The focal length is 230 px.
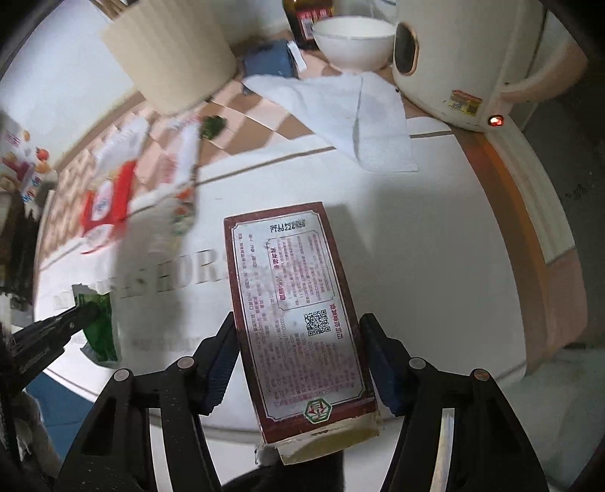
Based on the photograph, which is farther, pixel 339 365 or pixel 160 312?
pixel 160 312

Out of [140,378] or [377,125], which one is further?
[377,125]

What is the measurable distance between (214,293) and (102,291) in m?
0.18

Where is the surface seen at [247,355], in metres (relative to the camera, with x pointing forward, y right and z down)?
(0.100, -0.024, 0.045)

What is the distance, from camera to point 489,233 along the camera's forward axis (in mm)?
147

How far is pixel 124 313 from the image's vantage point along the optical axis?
0.20 meters

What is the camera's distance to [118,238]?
0.23 meters

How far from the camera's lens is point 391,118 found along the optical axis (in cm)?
18.9

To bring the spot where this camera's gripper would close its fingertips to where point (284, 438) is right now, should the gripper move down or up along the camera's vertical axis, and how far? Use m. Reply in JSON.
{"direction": "down", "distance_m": 0.045}

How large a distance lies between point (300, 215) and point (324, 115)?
140 mm

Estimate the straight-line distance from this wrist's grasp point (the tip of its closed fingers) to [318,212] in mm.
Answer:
63

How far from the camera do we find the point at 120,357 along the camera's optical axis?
17.9 cm

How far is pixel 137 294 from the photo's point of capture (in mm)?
197

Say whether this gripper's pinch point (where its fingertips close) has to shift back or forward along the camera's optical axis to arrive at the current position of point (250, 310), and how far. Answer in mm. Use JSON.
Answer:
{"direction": "back", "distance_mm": 21}

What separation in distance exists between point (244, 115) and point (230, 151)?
0.186 feet

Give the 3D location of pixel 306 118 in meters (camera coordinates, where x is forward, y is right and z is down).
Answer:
(0.207, 0.006, -0.139)

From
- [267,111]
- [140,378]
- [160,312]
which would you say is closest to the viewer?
[140,378]

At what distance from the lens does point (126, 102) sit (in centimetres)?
32.0

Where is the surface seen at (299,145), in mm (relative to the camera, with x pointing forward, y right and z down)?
(200, 0, -103)

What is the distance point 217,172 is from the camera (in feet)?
0.70

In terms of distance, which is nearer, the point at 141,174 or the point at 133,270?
the point at 133,270

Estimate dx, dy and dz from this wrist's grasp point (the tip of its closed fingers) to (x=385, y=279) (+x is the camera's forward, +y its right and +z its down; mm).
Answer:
(27, 58, -21)

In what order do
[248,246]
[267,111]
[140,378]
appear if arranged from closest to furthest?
[140,378], [248,246], [267,111]

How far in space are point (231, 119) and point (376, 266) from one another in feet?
0.75

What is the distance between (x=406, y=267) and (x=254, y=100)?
252 mm

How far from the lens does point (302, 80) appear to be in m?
0.23

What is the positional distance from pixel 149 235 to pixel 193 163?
0.302 feet
